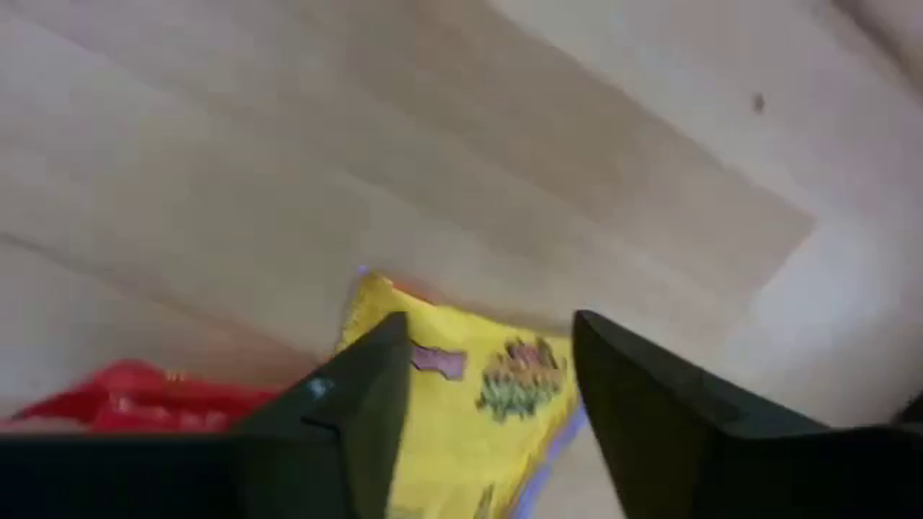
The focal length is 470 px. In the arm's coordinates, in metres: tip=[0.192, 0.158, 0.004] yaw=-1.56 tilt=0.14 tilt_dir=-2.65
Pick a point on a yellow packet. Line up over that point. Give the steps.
Yellow packet: pixel (476, 397)
Where the gripper would land: (496, 301)
Gap right in the image ≈ -0.006 m
Gap up in the image ≈ -0.021 m
Image right, in the arm's axes = (cos(yaw), sin(yaw)) = (cos(-1.56), sin(-1.56)) = (0.011, -1.000)
Image up, in the arm's axes = (-sin(yaw), cos(yaw)) = (1.000, 0.011)
Move = gap right · image right + gap up · image up = -0.006 · (0.011, -1.000) + (-0.021) · (1.000, 0.011) = (-0.021, 0.006) m
Goal = tip + move = (0.192, 0.158) + (-0.021, 0.006) = (0.171, 0.164) m
Length of the move = √((-0.021)² + 0.006²) = 0.022 m
Lined up before moving (within 0.02 m)? 0.022 ≥ 0.02, so no
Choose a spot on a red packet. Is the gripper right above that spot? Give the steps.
Red packet: pixel (137, 397)
Where the gripper would land: (496, 301)
Gap right in the image ≈ -0.081 m
Gap up in the image ≈ -0.007 m
Image right, in the arm's axes = (cos(yaw), sin(yaw)) = (cos(-1.56), sin(-1.56)) = (0.011, -1.000)
Image up, in the arm's axes = (-sin(yaw), cos(yaw)) = (1.000, 0.011)
Move = gap right · image right + gap up · image up = -0.081 · (0.011, -1.000) + (-0.007) · (1.000, 0.011) = (-0.008, 0.081) m
Goal = tip + move = (0.192, 0.158) + (-0.008, 0.081) = (0.184, 0.239) m
Length of the move = √((-0.008)² + 0.081²) = 0.081 m
Lined up (within 0.02 m)? 0.081 ≥ 0.02, so no
